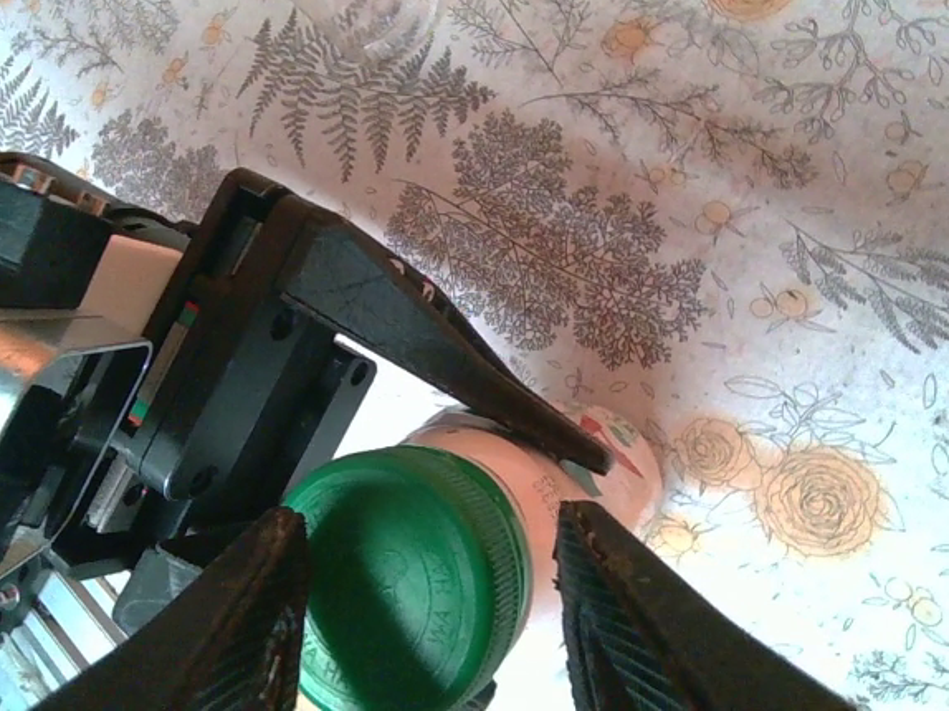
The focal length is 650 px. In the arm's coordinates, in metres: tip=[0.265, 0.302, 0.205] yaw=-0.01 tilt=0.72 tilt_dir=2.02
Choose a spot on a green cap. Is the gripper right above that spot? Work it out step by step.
Green cap: at (417, 546)
Going straight down, the gripper lands at: (435, 535)
Error right in the image ≈ -0.002 m
Error up in the image ≈ -0.001 m
Image right, in the arm's axes = (cos(yaw), sin(yaw)) = (cos(-0.01), sin(-0.01)) = (1.000, -0.010)
Image up, in the arm's axes = (-sin(yaw), cos(yaw)) = (0.010, 1.000)
Move = error right * image right + error up * image up = -0.002 * (1.000, -0.010) + (-0.001) * (0.010, 1.000) = (-0.002, -0.001) m
New position = tip + move = (0.265, 0.302) + (-0.002, -0.001) = (0.263, 0.301) m
Length of the move = sqrt((-0.002)^2 + (-0.001)^2) = 0.002 m
Lined up (within 0.02 m)? 0.002 < 0.02, so yes
